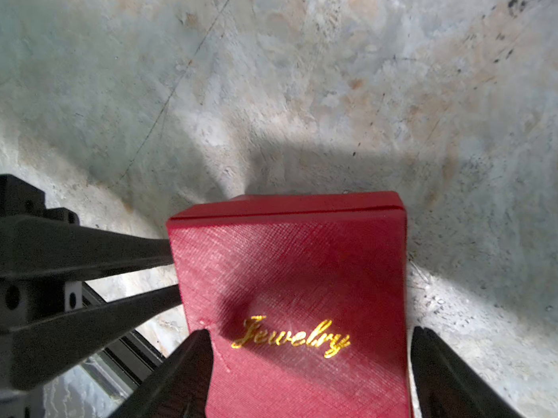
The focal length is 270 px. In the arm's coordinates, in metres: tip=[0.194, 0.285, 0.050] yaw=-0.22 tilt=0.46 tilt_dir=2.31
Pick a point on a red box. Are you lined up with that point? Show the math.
Red box: at (284, 263)
Going straight down, the gripper lands at: (307, 345)
Gap right in the image ≈ -0.008 m
Gap up in the image ≈ 0.029 m
Image right, in the arm's axes = (cos(yaw), sin(yaw)) = (cos(-0.22), sin(-0.22)) = (0.976, -0.218)
Image up, in the arm's axes = (-sin(yaw), cos(yaw)) = (0.218, 0.976)
Move = gap right * image right + gap up * image up = -0.008 * (0.976, -0.218) + 0.029 * (0.218, 0.976) = (-0.001, 0.030) m
Goal = tip + move = (0.194, 0.285) + (-0.001, 0.030) = (0.193, 0.315) m
Distance to move = sqrt((-0.001)^2 + 0.030^2) = 0.030 m
Lined up (within 0.02 m)? 0.030 >= 0.02, so no
